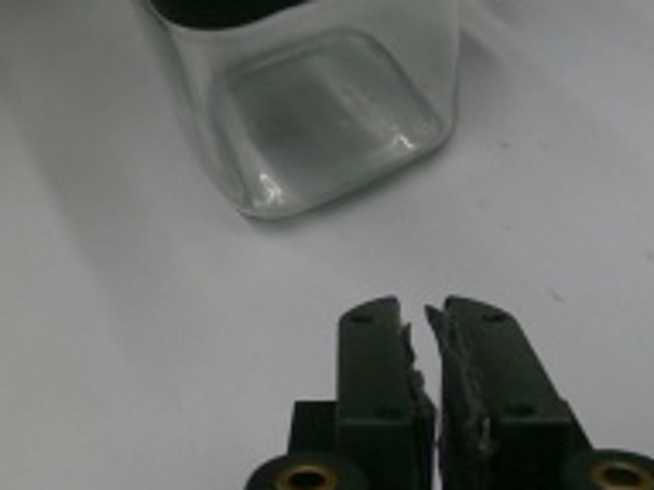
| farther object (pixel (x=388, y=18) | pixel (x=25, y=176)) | pixel (x=25, y=176) |
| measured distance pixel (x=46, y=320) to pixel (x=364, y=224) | 8.9 cm |
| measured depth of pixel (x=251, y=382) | 18.2 cm |
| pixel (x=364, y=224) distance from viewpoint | 20.6 cm |
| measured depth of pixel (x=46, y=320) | 20.1 cm |
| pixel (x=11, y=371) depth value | 19.2 cm |
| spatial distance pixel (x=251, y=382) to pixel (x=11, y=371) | 6.3 cm |
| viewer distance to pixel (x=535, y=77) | 23.2 cm |
